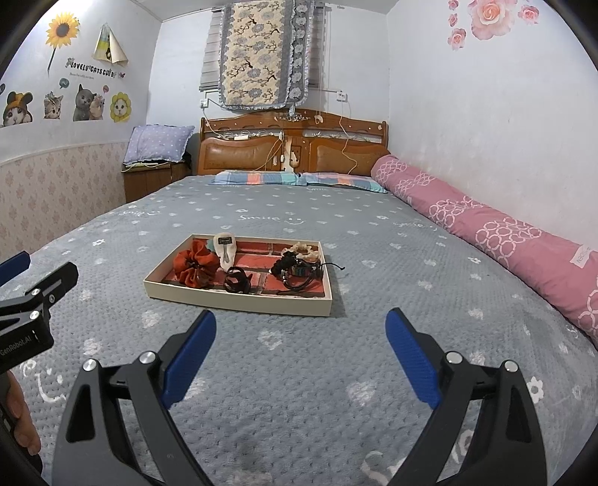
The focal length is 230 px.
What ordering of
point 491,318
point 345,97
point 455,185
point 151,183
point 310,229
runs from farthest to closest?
point 345,97 → point 151,183 → point 455,185 → point 310,229 → point 491,318

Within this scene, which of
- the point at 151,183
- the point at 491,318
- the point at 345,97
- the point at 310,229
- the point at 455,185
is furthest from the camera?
the point at 345,97

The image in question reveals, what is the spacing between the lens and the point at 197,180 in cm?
161.6

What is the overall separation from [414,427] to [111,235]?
880mm

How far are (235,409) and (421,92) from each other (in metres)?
1.988

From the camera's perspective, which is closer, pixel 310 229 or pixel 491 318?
pixel 491 318

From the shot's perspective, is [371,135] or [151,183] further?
[371,135]

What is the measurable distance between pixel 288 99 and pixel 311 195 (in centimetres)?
107.9

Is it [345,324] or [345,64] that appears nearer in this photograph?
[345,324]

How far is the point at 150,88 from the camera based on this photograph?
5.464ft

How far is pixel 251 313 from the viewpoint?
35.4cm

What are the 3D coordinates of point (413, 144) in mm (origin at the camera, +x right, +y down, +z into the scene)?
(886, -789, 1523)

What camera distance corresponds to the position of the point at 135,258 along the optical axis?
0.467 meters

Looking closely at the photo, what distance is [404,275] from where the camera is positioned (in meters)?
0.486

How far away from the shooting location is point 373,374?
24.7 cm

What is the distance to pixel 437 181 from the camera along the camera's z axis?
1174 mm

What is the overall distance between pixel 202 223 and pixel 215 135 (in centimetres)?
158.9

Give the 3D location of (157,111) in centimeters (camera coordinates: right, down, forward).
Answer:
(-150.5, -141.5, 178.9)

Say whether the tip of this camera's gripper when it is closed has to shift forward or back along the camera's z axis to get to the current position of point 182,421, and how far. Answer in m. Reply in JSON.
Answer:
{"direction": "forward", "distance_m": 0.034}

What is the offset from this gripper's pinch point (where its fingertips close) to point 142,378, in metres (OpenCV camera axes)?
(-0.054, 0.008, -0.075)

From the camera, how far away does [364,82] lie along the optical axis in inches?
70.11

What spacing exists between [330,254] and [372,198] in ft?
2.999

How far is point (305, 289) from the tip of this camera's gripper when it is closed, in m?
0.301

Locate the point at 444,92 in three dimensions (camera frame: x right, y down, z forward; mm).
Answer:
(933, -991, 1022)

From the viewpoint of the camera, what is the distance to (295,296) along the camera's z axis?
0.402 m

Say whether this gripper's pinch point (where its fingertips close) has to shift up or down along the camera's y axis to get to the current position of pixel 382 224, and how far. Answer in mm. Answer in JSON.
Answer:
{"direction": "up", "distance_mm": 117}

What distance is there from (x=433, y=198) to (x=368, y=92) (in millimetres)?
1485
